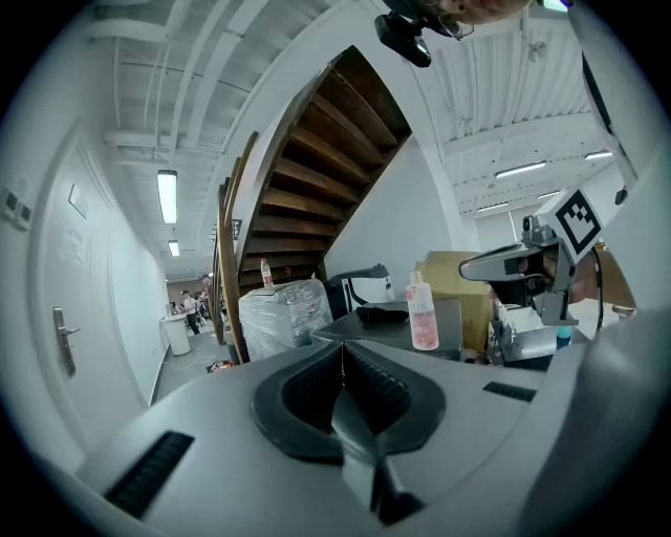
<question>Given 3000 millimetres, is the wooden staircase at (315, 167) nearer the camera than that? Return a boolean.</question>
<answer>true</answer>
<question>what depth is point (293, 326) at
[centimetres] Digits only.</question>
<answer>92.3</answer>
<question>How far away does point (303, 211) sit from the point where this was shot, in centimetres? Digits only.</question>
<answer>148.7</answer>
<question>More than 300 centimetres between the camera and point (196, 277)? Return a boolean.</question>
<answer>true</answer>
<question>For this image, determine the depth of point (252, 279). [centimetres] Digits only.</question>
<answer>173.6</answer>
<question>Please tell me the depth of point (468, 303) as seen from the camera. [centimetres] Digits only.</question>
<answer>80.6</answer>
